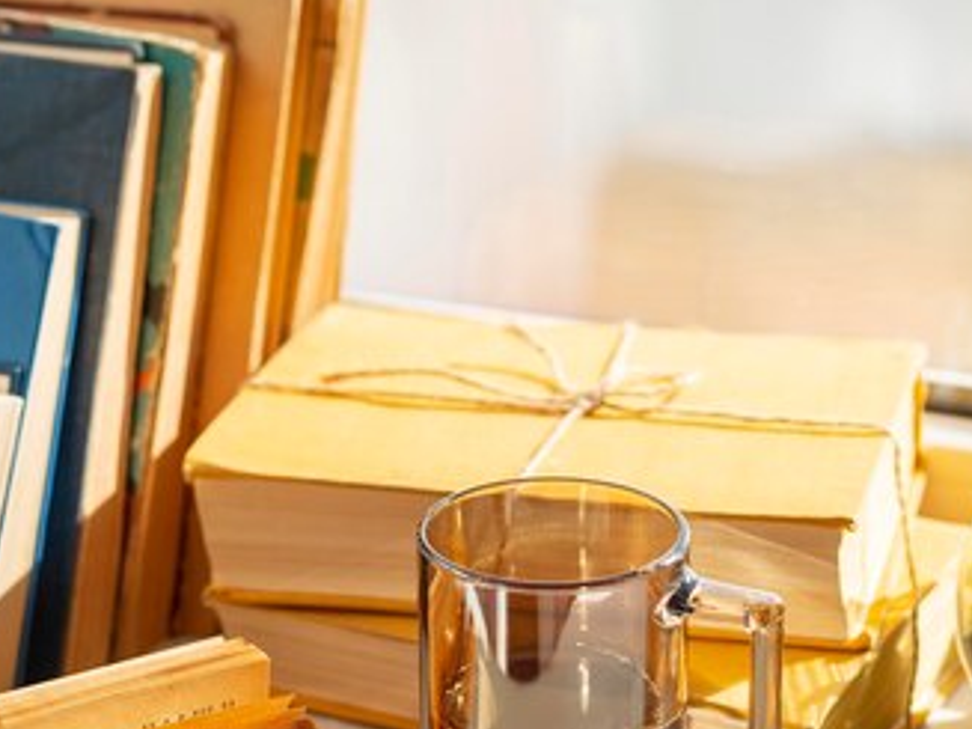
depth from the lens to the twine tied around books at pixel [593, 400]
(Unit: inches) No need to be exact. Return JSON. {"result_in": 42}
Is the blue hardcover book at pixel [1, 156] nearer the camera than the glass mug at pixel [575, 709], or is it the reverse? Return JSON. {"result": "glass mug"}
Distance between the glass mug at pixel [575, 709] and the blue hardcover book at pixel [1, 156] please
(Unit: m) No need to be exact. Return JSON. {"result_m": 0.26}
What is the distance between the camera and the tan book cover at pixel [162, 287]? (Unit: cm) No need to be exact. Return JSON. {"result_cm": 106}
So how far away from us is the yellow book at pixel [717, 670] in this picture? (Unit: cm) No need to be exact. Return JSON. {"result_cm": 99}
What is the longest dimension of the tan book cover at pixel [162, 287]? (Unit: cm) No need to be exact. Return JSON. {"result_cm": 18}
